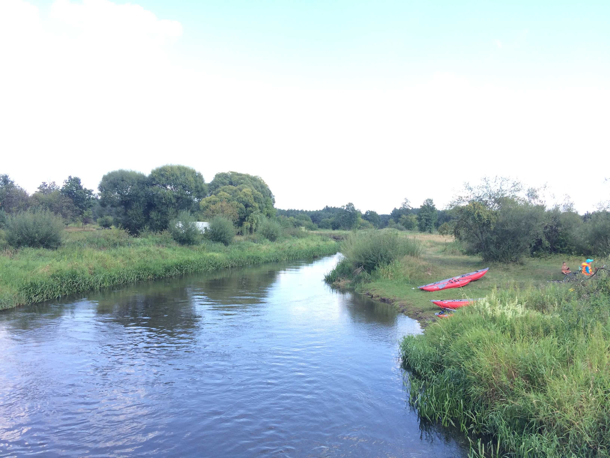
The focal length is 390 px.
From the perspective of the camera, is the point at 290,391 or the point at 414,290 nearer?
the point at 290,391

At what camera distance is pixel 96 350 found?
11.3m

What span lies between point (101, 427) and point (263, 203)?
47.0 m

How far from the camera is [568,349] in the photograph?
662 cm

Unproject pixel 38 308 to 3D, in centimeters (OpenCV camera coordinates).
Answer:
(-1089, 327, 1596)

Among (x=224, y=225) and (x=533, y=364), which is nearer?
(x=533, y=364)

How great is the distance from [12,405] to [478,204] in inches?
933

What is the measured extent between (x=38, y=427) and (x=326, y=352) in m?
7.02

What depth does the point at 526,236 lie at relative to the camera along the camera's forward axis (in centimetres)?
2338

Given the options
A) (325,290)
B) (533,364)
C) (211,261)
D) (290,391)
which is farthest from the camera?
(211,261)

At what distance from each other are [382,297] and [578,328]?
11925mm

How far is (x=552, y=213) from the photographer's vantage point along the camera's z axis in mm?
27406

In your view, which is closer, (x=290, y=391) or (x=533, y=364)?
(x=533, y=364)

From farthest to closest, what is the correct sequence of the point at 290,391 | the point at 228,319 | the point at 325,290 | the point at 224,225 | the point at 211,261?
the point at 224,225 → the point at 211,261 → the point at 325,290 → the point at 228,319 → the point at 290,391

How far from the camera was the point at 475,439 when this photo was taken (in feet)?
22.3

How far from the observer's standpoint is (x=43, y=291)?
17359 millimetres

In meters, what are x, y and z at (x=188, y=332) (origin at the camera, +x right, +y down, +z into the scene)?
(-3.97, 3.54, 13.30)

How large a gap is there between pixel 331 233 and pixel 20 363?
6669 centimetres

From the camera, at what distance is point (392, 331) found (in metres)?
13.7

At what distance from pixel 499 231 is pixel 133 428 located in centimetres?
2279

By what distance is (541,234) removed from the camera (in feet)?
80.6

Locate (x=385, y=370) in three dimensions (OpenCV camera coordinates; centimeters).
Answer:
(208, 365, 1004)

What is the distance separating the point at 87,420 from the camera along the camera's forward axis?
7.27 m
